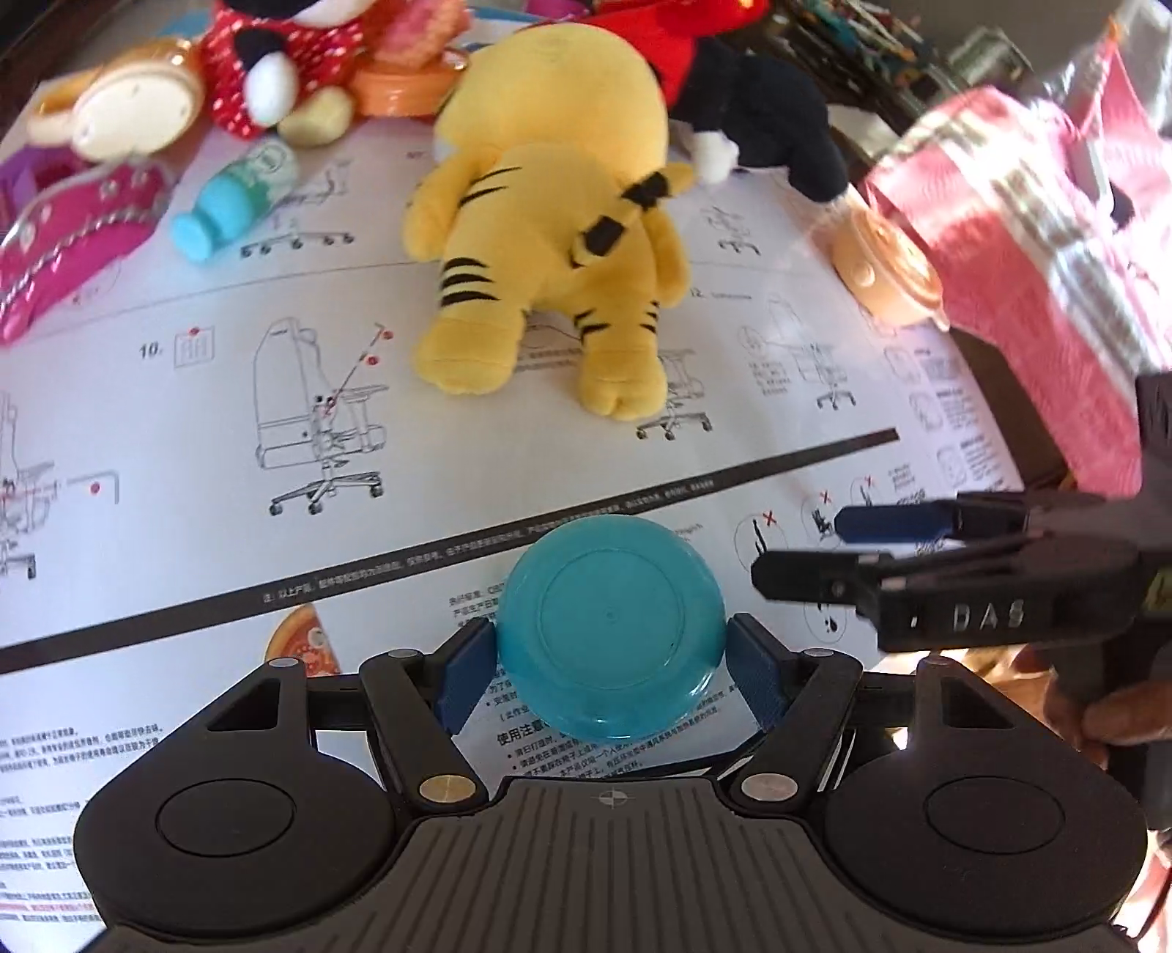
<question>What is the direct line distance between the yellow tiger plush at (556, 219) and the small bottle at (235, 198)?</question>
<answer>Close to 0.134 meters.</answer>
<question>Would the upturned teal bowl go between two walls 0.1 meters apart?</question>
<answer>yes</answer>
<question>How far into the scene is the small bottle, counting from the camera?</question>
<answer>Around 0.156 meters.</answer>
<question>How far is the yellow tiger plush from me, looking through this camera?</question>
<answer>Its depth is about 0.180 meters.</answer>
